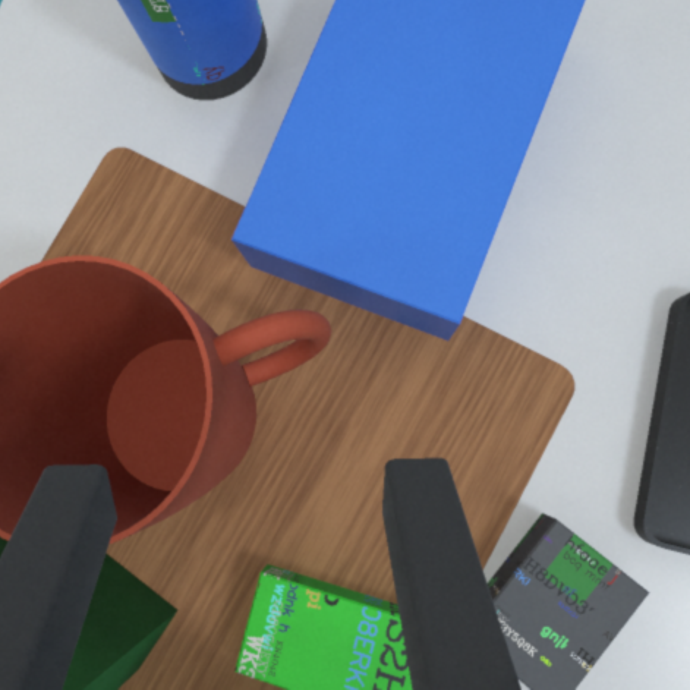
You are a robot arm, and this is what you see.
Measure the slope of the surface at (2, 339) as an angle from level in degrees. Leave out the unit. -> 88
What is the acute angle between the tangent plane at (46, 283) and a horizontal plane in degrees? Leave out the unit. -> 89
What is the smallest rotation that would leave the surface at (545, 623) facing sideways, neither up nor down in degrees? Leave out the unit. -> 90
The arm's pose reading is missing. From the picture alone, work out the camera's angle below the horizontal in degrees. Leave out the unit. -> 81
